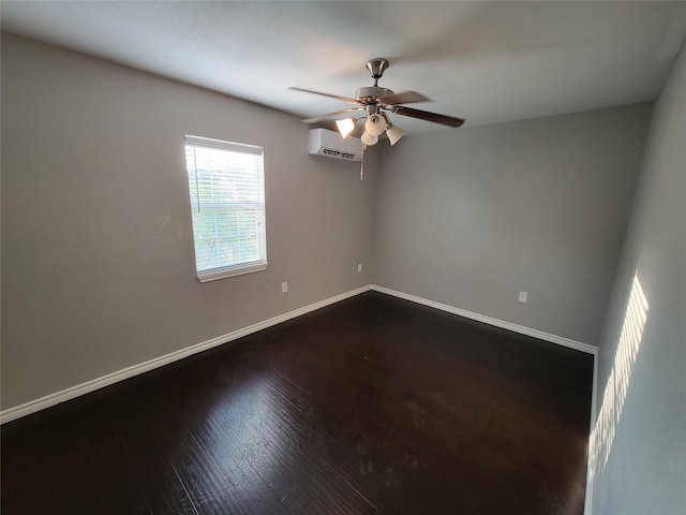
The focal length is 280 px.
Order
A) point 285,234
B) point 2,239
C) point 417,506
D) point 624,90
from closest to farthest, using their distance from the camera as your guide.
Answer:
point 417,506
point 2,239
point 624,90
point 285,234

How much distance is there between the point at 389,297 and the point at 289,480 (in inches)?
119

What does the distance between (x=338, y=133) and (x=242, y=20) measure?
1.92 m

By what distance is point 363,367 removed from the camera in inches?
99.6

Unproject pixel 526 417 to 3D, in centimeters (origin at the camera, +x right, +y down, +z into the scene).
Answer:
(131, 114, 201)

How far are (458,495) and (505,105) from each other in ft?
9.70

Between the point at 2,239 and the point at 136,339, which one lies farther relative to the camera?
the point at 136,339

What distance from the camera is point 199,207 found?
99.4 inches

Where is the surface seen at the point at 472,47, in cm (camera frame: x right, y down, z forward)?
(74, -119, 160)

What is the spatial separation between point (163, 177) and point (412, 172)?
2955mm

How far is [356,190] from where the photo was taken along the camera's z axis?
3990 mm

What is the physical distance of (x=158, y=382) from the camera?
2.24 metres

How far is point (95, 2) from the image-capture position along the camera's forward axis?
132cm

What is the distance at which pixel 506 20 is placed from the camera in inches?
53.5

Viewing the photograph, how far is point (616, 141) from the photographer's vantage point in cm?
253

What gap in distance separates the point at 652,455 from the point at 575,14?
1756 millimetres

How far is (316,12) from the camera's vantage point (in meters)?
1.34

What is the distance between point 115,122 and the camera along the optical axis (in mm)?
2000

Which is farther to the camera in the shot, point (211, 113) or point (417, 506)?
point (211, 113)

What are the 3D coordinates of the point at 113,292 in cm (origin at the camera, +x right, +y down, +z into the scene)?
(-174, 26, 214)

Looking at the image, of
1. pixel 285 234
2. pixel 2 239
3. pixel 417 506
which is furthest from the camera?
pixel 285 234

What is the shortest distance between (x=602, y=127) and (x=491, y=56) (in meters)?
1.72

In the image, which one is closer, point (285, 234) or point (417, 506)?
point (417, 506)
